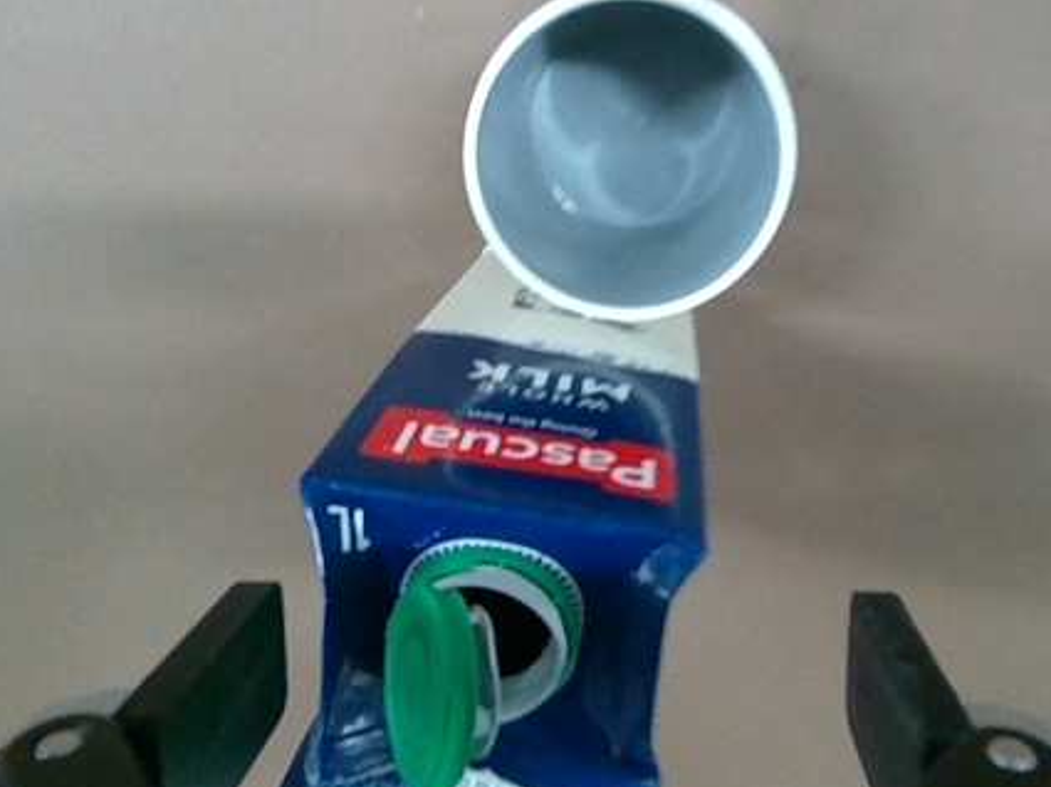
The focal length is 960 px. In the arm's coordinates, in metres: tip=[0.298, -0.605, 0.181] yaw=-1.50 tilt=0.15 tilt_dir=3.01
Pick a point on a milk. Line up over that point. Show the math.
Milk: pixel (513, 629)
Spot straight below the gripper: (568, 643)
Error right in the image: about -0.008 m
Error up in the image: about 0.009 m
Image right, in the arm's axes = (cos(yaw), sin(yaw)) = (cos(-1.50), sin(-1.50)) = (0.071, -0.997)
Image up, in the arm's axes = (-sin(yaw), cos(yaw)) = (0.997, 0.071)
Move = error right * image right + error up * image up = -0.008 * (0.071, -0.997) + 0.009 * (0.997, 0.071) = (0.008, 0.009) m
Target = tip + move = (0.298, -0.605) + (0.008, 0.009) = (0.306, -0.596) m
Distance to move = sqrt(0.008^2 + 0.009^2) = 0.012 m
Lined up to begin with (within 0.02 m)? 0.012 < 0.02, so yes
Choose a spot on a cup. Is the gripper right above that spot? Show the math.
Cup: pixel (629, 147)
Spot straight below the gripper: (568, 643)
Error right in the image: about 0.007 m
Error up in the image: about 0.068 m
Image right, in the arm's axes = (cos(yaw), sin(yaw)) = (cos(-1.50), sin(-1.50)) = (0.071, -0.997)
Image up, in the arm's axes = (-sin(yaw), cos(yaw)) = (0.997, 0.071)
Move = error right * image right + error up * image up = 0.007 * (0.071, -0.997) + 0.068 * (0.997, 0.071) = (0.068, -0.002) m
Target = tip + move = (0.298, -0.605) + (0.068, -0.002) = (0.366, -0.607) m
Distance to move = sqrt(0.068^2 + (-0.002)^2) = 0.068 m
Lined up (within 0.02 m)? 0.068 >= 0.02, so no
